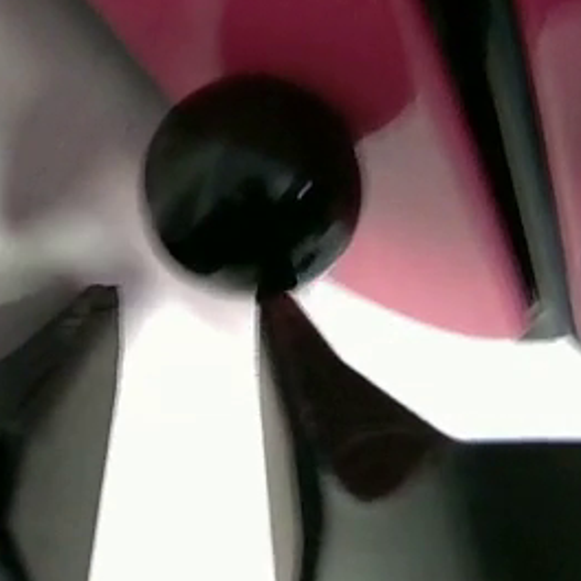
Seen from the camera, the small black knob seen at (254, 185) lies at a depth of 0.11 metres.
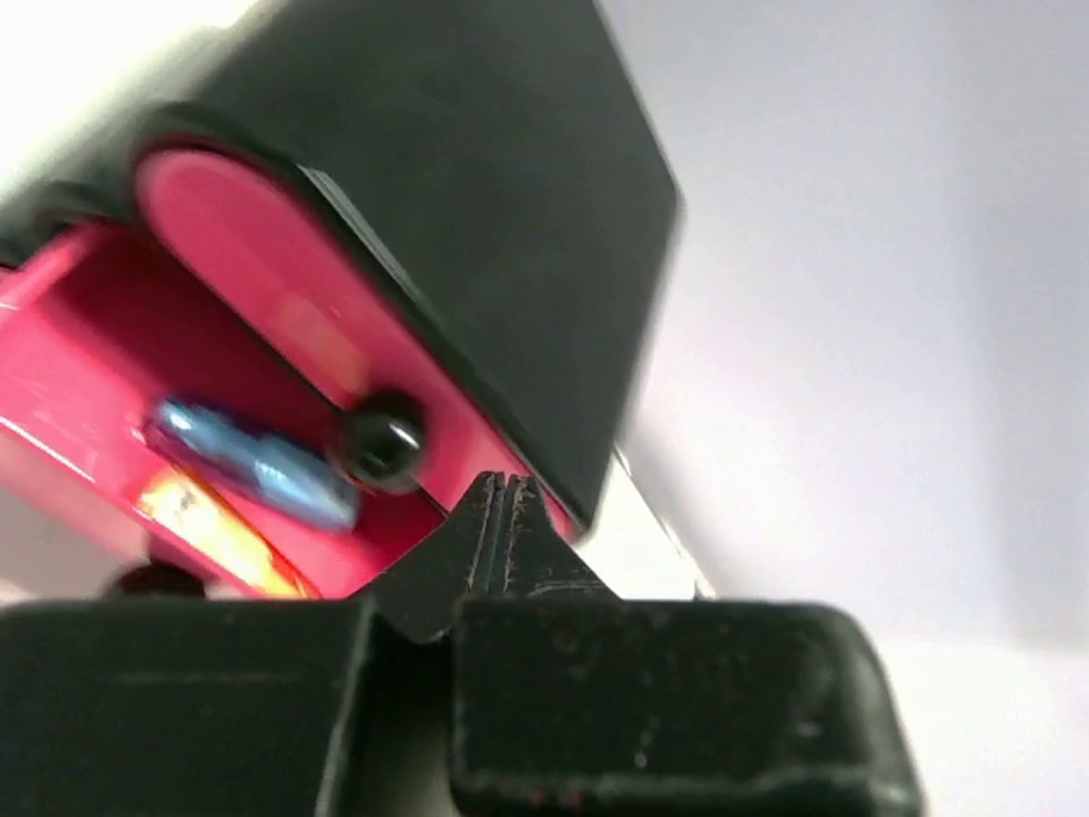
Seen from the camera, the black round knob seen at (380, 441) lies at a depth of 0.19 metres.
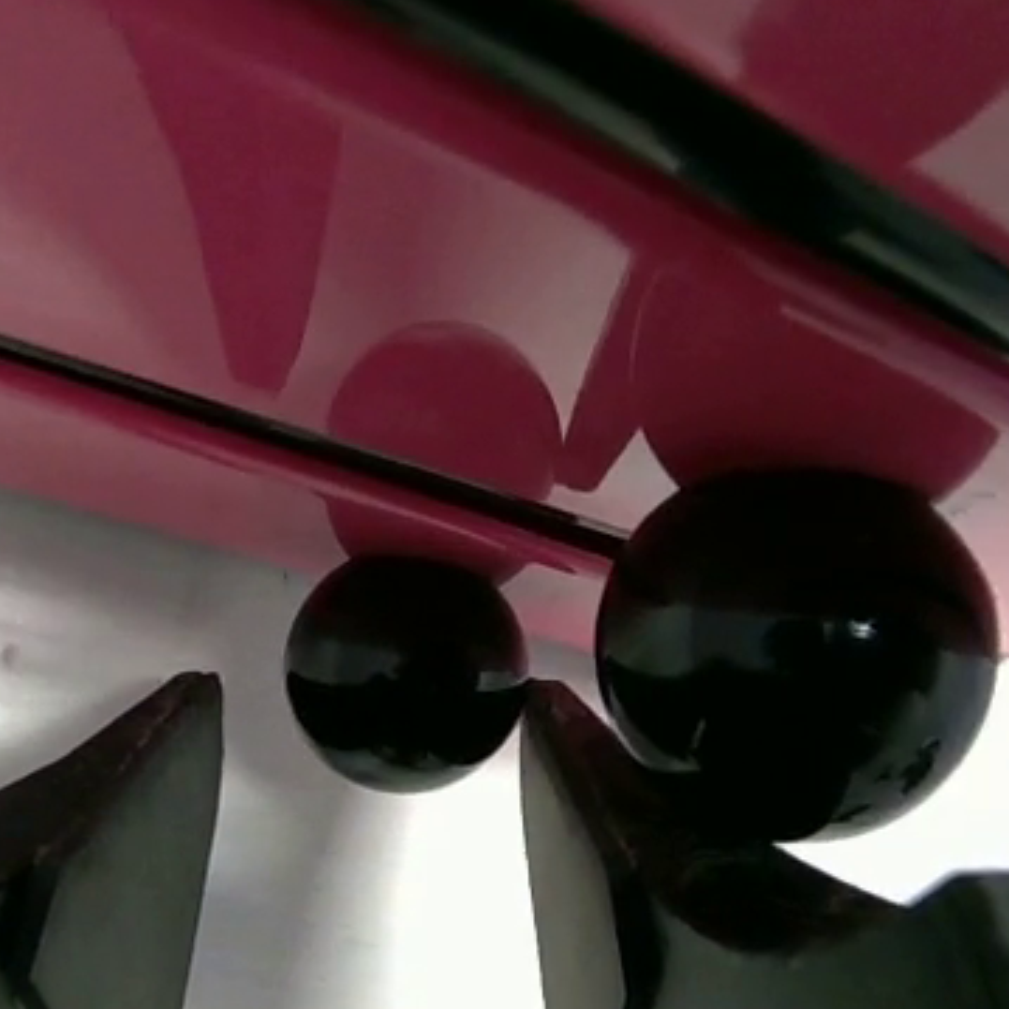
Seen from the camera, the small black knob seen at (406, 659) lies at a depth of 0.13 metres.
